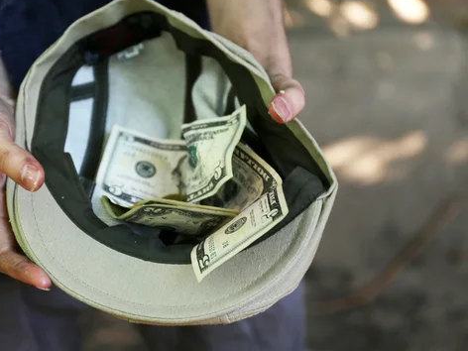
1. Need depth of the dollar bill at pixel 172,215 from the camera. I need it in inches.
30.9 in
